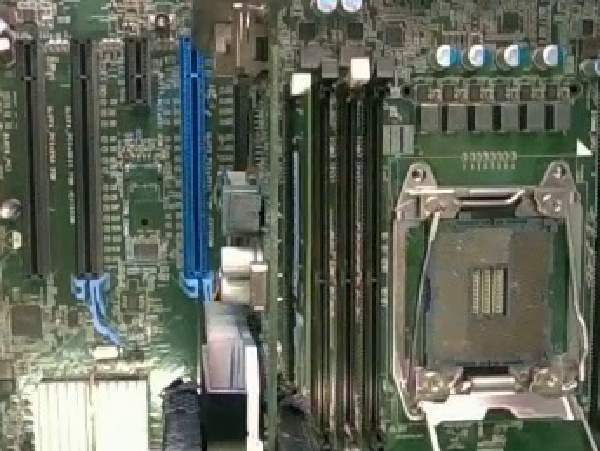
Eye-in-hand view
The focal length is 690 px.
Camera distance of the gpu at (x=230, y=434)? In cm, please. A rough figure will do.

About 13cm from the camera.

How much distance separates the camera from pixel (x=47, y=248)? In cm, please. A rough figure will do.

About 25cm.

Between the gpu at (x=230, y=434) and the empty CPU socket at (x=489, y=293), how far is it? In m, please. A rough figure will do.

Roughly 0.18m.

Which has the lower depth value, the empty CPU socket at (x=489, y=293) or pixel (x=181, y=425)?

Going with pixel (x=181, y=425).

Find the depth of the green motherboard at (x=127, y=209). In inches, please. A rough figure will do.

Somewhere near 10in.

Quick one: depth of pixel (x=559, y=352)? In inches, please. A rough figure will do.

It's roughly 12in from the lens.

